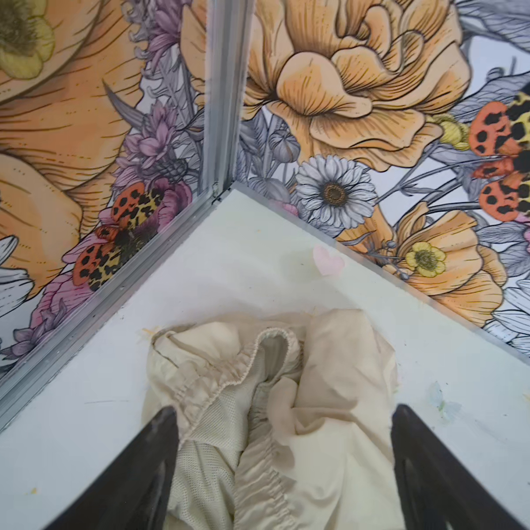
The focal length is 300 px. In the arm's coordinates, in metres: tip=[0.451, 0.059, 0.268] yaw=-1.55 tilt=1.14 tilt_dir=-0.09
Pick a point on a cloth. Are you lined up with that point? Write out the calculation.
Cloth: at (331, 367)
Going straight down, the gripper lands at: (228, 476)
Error right in the image ≈ 0.075 m
Error up in the image ≈ 0.069 m
Image right, in the arm's axes = (cos(yaw), sin(yaw)) = (cos(-1.55), sin(-1.55)) = (0.021, -1.000)
Image up, in the arm's axes = (-sin(yaw), cos(yaw)) = (1.000, 0.021)
Move = error right × image right + error up × image up = 0.075 × (0.021, -1.000) + 0.069 × (1.000, 0.021) = (0.071, -0.074) m
New position = tip + move = (0.451, 0.059) + (0.071, -0.074) = (0.522, -0.015) m
Distance to move = √(0.071² + (-0.074)²) = 0.103 m
Lined up (within 0.02 m)? 0.103 ≥ 0.02, so no
